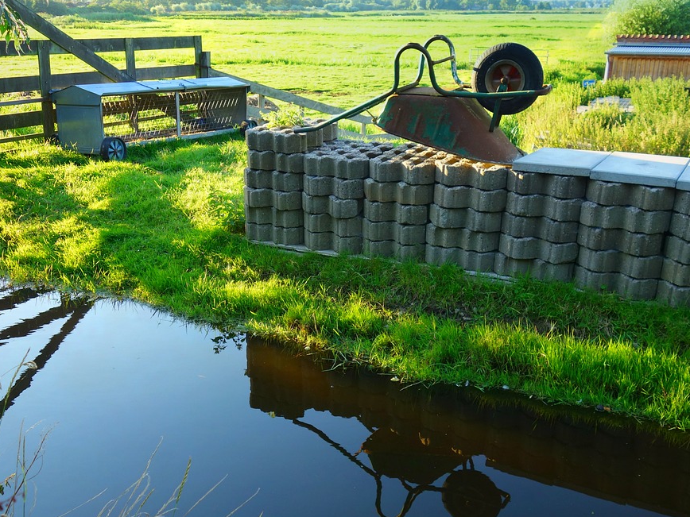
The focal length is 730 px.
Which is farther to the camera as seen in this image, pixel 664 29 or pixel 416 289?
pixel 664 29

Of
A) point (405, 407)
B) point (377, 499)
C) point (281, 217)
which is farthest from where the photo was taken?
point (281, 217)

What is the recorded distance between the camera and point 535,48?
50776mm

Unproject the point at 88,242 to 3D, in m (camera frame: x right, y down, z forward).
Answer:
(-2.96, -0.19, 8.28)

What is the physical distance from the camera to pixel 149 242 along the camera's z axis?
8367mm

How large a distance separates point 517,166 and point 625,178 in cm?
89

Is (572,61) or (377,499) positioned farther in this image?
(572,61)

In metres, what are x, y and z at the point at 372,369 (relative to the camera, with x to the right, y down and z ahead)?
(0.22, 0.89, 5.92)

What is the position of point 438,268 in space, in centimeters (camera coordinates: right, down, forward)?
(89, 10, 712)

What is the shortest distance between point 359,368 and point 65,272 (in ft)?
12.1

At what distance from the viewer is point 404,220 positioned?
7.30m

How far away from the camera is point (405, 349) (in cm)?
604

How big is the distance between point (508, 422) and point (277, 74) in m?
33.1

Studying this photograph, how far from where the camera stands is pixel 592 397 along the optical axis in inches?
214

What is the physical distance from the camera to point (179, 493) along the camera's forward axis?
411 centimetres

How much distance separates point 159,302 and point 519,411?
3.55 m

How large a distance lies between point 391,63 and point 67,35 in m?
30.3

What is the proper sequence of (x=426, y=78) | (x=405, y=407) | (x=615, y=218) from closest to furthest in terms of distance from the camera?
(x=405, y=407)
(x=615, y=218)
(x=426, y=78)

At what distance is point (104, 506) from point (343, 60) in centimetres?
4073

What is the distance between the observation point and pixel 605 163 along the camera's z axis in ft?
22.3

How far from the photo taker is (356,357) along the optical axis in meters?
6.04

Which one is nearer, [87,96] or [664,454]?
[664,454]

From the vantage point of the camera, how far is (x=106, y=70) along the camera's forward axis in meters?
13.8
